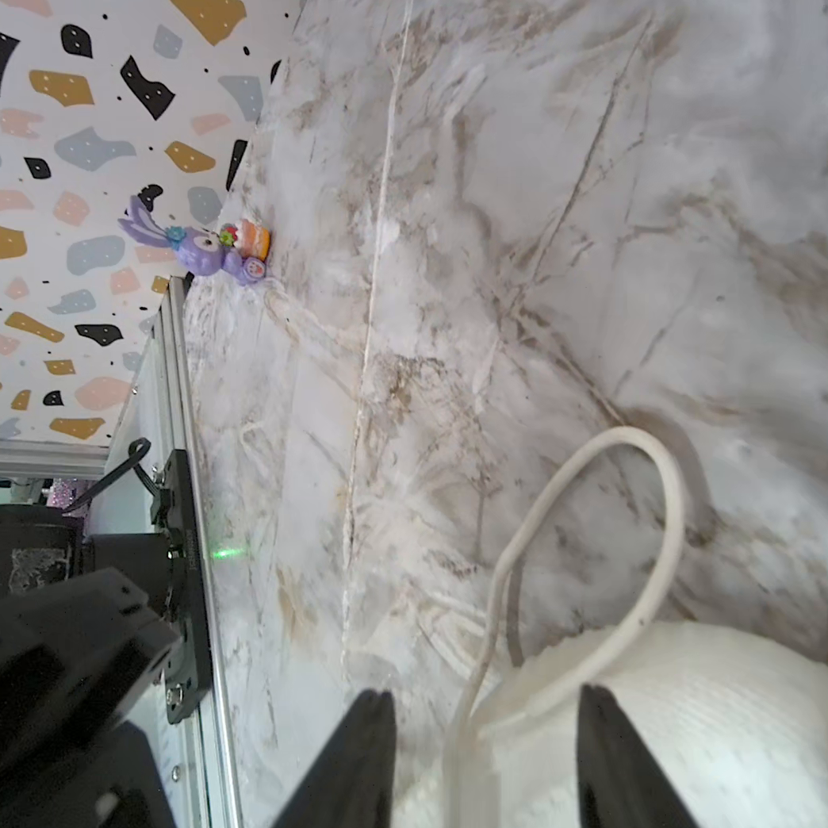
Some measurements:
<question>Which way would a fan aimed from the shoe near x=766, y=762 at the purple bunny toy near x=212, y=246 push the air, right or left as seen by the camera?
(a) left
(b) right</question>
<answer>a</answer>
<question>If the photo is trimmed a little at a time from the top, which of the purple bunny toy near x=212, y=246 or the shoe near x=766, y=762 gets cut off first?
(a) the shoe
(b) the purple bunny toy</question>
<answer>b</answer>
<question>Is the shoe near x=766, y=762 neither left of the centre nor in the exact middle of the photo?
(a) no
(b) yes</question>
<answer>b</answer>
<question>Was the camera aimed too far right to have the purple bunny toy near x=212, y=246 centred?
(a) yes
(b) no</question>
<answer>a</answer>
